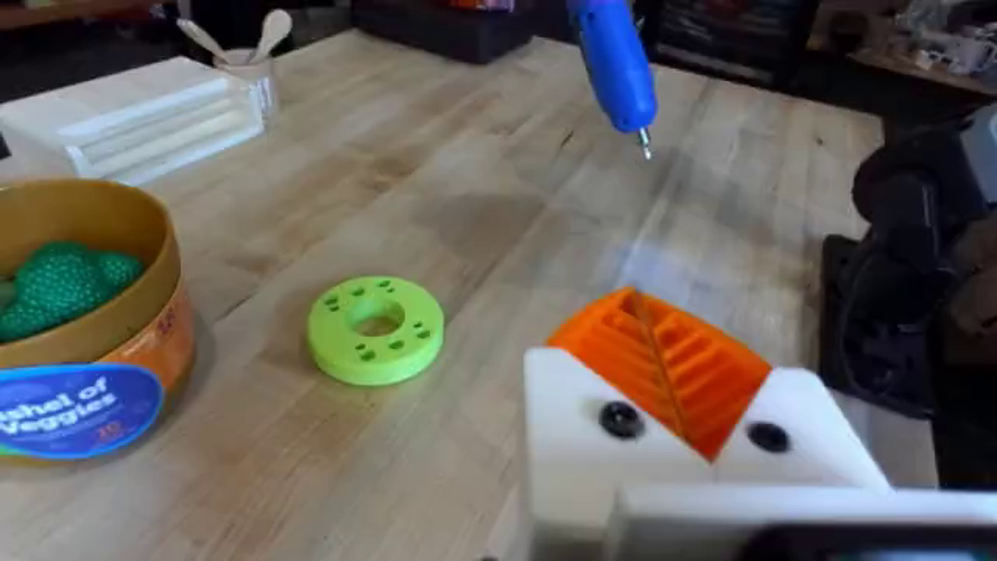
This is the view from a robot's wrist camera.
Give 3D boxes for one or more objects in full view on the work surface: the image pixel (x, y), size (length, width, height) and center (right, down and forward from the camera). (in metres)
1. lime green plastic ring: [368, 329]; [0.084, 0.081, 0.022]; [-0.079, 0.035, 0.369] m

